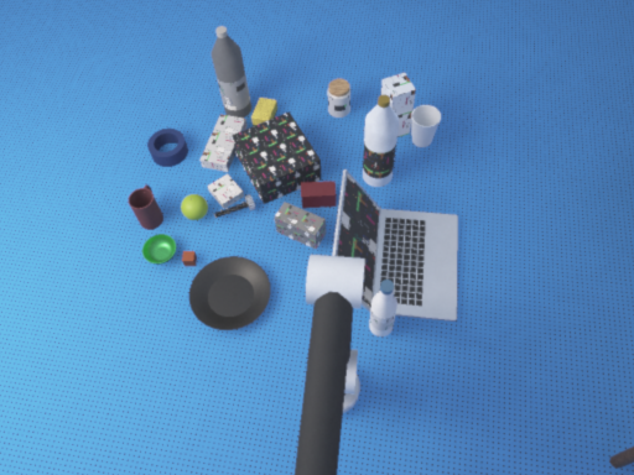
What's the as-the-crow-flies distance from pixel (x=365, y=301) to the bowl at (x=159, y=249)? 0.6 metres
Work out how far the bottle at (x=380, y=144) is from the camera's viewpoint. 1.6 metres
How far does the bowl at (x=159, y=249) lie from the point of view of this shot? 1.6 metres
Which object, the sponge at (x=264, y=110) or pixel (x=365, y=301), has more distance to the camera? The sponge at (x=264, y=110)
